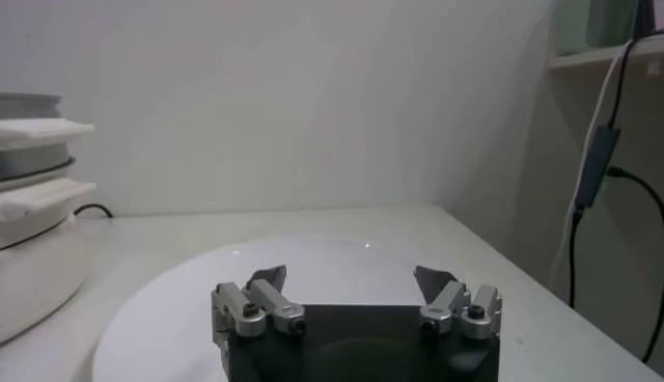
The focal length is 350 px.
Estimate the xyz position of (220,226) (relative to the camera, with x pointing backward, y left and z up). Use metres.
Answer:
(-0.602, 0.202, -0.056)

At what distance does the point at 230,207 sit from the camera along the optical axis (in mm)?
684

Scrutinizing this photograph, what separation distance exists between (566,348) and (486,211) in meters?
0.482

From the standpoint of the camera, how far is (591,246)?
803 millimetres

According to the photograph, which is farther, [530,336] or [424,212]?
[424,212]

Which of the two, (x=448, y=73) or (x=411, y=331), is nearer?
(x=411, y=331)

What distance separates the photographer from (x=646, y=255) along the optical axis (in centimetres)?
71.6

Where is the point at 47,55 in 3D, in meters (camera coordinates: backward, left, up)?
(-0.593, 0.501, 0.242)

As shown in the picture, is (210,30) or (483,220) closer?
(210,30)

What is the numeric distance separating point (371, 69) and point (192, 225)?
17.14 inches

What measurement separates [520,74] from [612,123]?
219 mm

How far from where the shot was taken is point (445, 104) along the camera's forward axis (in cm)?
67.7

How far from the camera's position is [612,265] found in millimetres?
775

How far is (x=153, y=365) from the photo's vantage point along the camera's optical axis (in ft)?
0.824

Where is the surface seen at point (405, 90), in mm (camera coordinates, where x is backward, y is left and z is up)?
(-661, -133, 200)

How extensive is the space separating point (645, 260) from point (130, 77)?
108.4 cm

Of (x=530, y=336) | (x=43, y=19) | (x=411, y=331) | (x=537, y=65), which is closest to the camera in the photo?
(x=411, y=331)

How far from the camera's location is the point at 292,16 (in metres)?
0.604

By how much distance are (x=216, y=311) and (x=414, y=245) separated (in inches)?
15.54

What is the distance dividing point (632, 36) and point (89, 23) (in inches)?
37.31

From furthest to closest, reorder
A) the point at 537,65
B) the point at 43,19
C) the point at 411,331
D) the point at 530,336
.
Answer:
1. the point at 537,65
2. the point at 43,19
3. the point at 530,336
4. the point at 411,331

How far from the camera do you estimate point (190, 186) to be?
2.186ft

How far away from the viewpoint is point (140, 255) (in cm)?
49.0
